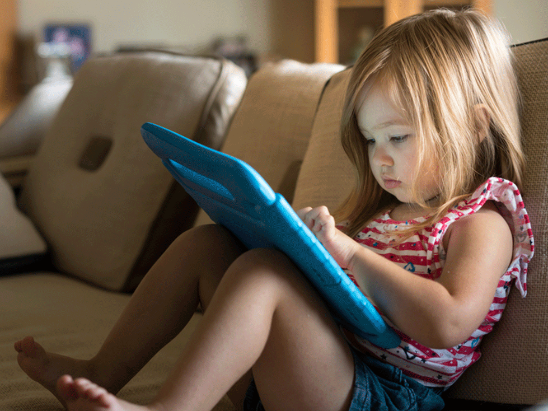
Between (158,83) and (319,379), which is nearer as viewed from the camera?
(319,379)

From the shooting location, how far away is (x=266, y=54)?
3.47 metres

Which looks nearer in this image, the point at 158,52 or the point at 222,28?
the point at 158,52

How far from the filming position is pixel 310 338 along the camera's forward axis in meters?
0.64

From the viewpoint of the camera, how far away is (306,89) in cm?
117

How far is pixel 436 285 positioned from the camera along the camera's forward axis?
64cm

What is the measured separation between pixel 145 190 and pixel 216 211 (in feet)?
1.87

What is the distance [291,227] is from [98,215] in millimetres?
870

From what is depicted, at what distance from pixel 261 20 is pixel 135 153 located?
93.6 inches

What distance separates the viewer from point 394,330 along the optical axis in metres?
0.75

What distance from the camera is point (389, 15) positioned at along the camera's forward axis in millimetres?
3069

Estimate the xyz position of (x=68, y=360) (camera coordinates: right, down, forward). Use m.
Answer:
(-0.26, 0.19, 0.77)

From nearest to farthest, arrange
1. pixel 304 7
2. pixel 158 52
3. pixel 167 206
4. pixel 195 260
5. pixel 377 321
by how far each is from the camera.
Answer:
pixel 377 321
pixel 195 260
pixel 167 206
pixel 158 52
pixel 304 7

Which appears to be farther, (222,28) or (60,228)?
(222,28)

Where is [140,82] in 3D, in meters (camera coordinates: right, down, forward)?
(-0.31, -0.29, 1.42)

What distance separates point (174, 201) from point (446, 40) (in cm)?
69

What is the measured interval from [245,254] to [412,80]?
31 cm

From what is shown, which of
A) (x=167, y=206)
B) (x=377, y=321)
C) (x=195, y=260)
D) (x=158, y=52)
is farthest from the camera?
(x=158, y=52)

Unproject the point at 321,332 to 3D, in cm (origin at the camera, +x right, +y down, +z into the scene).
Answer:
(5, 14, 65)

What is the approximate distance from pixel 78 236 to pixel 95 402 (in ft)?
2.78

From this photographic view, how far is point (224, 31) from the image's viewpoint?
354cm

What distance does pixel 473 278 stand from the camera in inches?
25.7

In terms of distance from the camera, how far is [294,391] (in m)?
0.65
